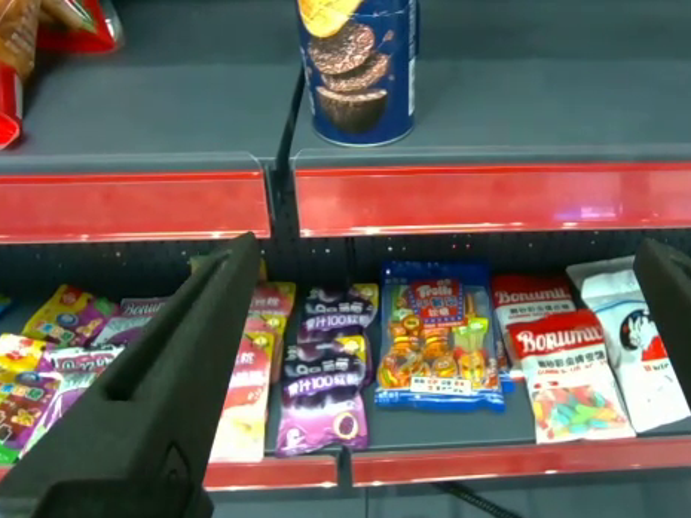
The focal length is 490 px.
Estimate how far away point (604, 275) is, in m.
0.690
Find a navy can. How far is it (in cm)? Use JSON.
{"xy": [357, 31], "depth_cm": 24.9}
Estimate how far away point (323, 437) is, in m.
0.578
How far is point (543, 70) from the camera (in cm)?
37.6
